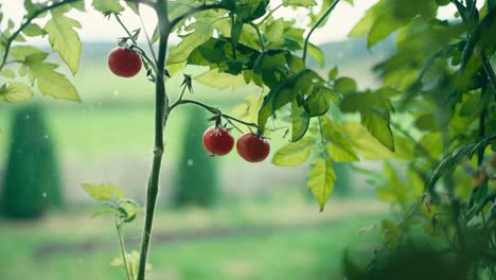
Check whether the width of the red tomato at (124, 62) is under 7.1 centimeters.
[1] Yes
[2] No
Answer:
1
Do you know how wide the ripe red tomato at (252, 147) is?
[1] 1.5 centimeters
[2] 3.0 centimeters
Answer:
2
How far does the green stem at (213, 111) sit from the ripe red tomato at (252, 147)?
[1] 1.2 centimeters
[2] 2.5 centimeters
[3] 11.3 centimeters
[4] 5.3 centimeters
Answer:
4
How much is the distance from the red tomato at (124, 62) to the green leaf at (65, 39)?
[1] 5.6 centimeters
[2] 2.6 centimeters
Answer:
1
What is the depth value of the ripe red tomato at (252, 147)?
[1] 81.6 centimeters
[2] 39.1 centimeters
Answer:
1
